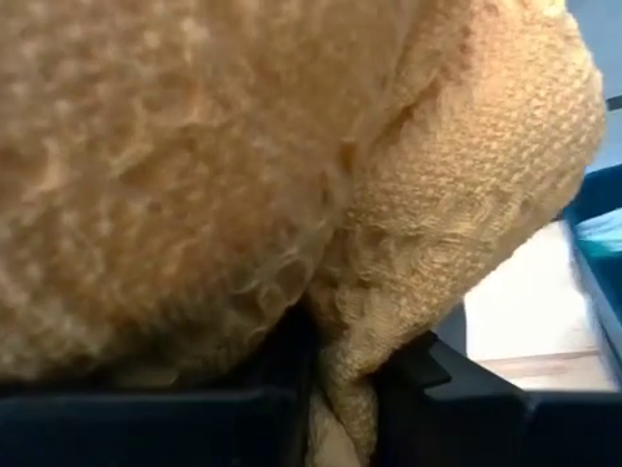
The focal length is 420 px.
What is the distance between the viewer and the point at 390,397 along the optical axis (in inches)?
2.89

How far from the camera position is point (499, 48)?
0.237 ft

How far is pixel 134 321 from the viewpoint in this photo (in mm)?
59

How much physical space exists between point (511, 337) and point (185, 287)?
383 millimetres

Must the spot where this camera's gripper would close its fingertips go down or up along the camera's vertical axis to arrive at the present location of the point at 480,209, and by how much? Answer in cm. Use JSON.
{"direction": "up", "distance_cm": 2.3}

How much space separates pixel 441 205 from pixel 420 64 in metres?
0.02

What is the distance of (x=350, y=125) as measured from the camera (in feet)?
0.22

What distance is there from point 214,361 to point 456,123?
0.06m

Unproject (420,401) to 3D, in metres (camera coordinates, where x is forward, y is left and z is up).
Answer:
(0.062, -0.016, -0.025)

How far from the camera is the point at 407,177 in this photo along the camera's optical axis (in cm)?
7.0

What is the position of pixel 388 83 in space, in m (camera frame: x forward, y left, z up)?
(0.068, -0.012, 0.024)

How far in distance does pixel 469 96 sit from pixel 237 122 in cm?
4.0

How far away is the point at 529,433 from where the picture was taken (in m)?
0.04

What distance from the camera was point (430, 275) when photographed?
0.07 m

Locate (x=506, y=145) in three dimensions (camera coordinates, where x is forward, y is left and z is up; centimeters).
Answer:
(7.0, -3.2, 1.4)

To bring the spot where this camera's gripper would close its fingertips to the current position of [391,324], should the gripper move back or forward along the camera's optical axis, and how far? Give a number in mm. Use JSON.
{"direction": "back", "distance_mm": 38}

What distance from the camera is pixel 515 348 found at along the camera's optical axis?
0.37 metres

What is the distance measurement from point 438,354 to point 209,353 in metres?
0.04

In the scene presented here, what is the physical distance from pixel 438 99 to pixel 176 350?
2.38 inches

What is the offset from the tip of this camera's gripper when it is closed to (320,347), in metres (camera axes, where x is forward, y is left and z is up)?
(-0.032, 0.004, -0.002)

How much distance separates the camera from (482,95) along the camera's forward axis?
71mm

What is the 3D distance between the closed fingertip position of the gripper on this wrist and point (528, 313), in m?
0.34
